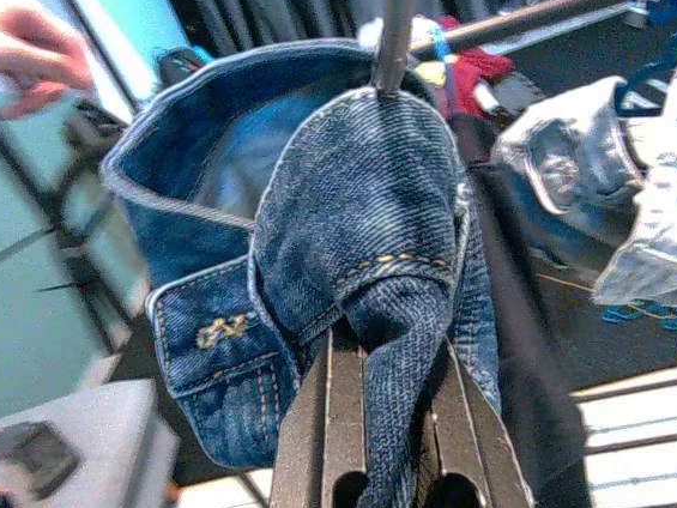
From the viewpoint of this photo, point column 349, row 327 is 8.6 centimeters away.
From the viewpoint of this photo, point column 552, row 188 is 47.5 centimeters away.
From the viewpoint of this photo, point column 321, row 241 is 9.5 centimeters away.
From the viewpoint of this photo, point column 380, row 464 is 6.8 centimeters away.
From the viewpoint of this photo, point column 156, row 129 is 16.8 centimeters away.
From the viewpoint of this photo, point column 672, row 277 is 36.2 centimeters away.
